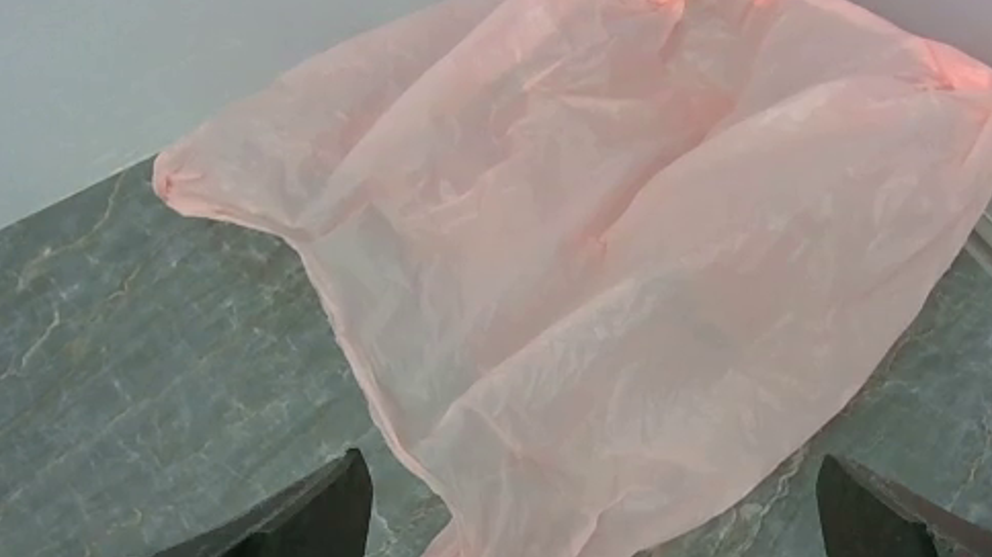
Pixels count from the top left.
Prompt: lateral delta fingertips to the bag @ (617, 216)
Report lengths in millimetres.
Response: About 11mm to the right.

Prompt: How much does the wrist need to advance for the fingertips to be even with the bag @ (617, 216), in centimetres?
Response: Looks like 24.0cm.

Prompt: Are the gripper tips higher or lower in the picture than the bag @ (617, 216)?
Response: In the picture, the gripper tips appear lower than the bag @ (617, 216).

